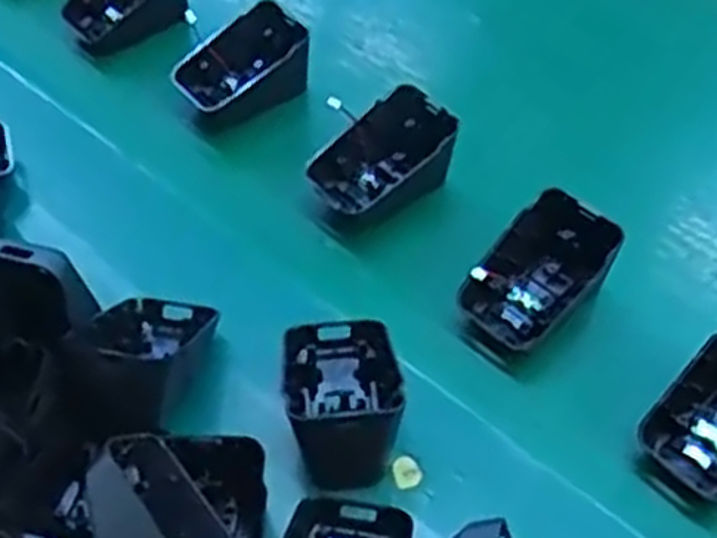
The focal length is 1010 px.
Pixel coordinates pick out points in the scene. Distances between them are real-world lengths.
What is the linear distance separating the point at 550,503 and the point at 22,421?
7.71 inches

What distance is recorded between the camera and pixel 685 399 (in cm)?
39.5

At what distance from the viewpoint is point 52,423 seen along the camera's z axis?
1.206 feet

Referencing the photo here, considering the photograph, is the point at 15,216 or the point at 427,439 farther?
the point at 15,216

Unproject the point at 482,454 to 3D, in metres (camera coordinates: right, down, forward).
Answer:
(0.049, 0.073, 0.395)

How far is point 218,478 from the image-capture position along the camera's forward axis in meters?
0.355

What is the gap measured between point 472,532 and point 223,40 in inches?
12.10

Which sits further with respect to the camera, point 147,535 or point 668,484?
point 668,484

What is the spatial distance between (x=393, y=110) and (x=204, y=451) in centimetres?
20.2

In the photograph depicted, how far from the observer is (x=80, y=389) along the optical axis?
0.371 metres

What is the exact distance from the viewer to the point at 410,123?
481mm

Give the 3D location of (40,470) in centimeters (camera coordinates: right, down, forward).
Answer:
(-11.4, 7.2, 36.2)

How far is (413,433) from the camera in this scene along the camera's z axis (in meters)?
0.408

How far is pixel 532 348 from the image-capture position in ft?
1.375

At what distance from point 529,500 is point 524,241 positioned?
0.385 feet

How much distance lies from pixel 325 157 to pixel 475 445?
157 millimetres

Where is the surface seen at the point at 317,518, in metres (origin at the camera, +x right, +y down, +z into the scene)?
(-0.015, 0.090, 0.364)

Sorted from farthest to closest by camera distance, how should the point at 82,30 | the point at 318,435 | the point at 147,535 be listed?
the point at 82,30, the point at 318,435, the point at 147,535

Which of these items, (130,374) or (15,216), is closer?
(130,374)

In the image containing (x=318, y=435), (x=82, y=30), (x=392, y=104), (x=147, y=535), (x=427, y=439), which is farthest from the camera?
(x=82, y=30)

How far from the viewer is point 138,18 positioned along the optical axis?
0.563 metres

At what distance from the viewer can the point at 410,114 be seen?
1.578 ft

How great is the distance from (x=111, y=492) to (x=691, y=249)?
29.3 cm
